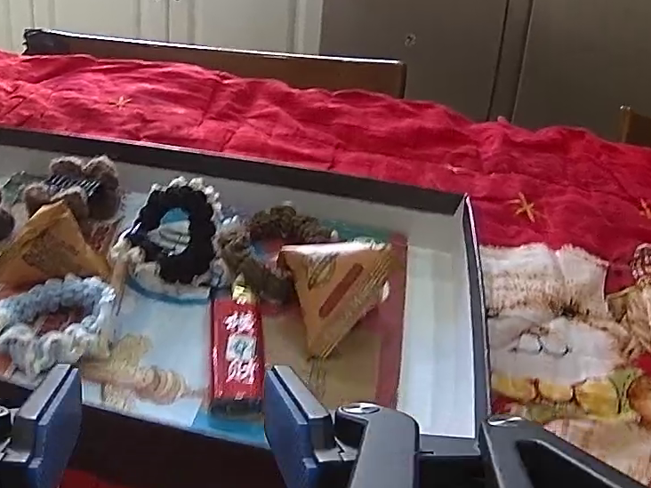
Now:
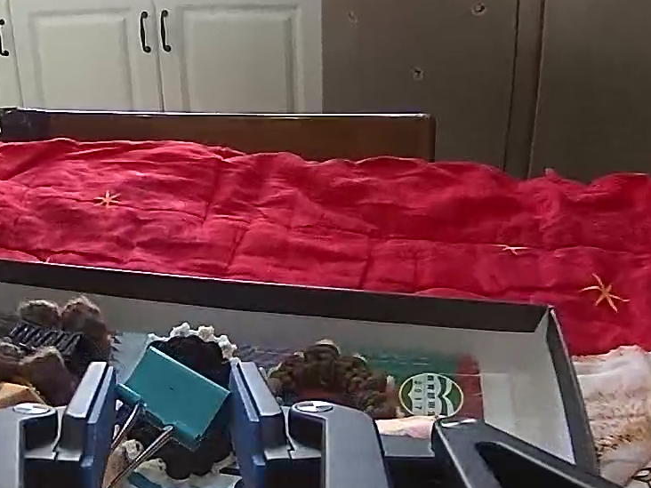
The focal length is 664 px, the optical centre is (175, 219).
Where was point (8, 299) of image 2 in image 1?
[40, 161]
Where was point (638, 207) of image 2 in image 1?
[573, 154]
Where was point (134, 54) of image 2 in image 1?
[145, 0]
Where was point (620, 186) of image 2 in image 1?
[560, 136]
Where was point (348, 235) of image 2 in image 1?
[318, 144]
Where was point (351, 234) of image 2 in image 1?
[321, 144]
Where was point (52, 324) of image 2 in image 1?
[77, 175]
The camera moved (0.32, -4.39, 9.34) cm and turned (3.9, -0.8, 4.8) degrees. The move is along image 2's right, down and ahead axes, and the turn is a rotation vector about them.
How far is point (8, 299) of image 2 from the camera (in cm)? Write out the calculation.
Same point in image 1: (40, 161)
Lens distortion: small
Corrected for the turn = (40, 161) rotated by (-3.9, 0.8, -4.8) degrees = (48, 217)
Shift in y = 217 - 299 = -82 px
Pixels from centre = 217 - 219 = -2 px
Depth = (focal length × move down - pixels from centre × move ahead) / shift = (664 × (-4.39) - (-2) × 9.34) / (-82) = (-2914.96 - (-18.68)) / (-82) = -2896.28 / (-82) = 35.3 cm
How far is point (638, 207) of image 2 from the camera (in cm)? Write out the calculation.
Same point in image 1: (573, 154)
Lens distortion: too large to triangulate
Depth by eye ≈ 40.6 cm
